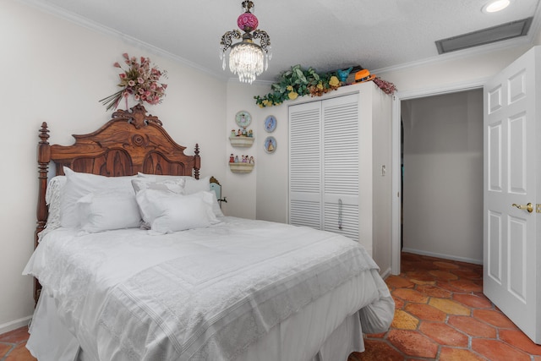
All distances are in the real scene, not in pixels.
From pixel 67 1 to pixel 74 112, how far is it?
2.85ft

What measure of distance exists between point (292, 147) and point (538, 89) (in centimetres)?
231

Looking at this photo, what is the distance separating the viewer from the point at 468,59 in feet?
9.66

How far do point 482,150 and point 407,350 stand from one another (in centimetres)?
309

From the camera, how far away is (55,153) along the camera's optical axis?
2227mm

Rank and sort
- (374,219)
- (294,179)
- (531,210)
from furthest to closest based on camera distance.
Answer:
1. (294,179)
2. (374,219)
3. (531,210)

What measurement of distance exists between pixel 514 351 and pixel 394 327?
744mm

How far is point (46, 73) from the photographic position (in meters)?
2.26

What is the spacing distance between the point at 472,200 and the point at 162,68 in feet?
14.3

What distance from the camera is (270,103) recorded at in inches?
145

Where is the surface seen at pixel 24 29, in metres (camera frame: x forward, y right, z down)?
(2.14, -1.93, -1.19)

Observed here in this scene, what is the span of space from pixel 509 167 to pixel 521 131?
332mm

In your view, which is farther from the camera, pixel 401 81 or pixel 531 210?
pixel 401 81

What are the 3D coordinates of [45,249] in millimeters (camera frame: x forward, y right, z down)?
(1874, -1548, 476)

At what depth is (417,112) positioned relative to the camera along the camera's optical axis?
4.24 meters

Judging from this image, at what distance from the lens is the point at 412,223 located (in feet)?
14.2

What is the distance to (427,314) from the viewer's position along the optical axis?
2.38m

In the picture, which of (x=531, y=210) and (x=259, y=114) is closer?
(x=531, y=210)

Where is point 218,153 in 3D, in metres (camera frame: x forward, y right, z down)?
(3.71, -0.71, -0.37)

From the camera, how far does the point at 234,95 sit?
3.83m

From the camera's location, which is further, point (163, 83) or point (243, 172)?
point (243, 172)

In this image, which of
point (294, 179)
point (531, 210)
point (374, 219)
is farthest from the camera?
point (294, 179)

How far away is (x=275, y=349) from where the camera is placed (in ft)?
3.70
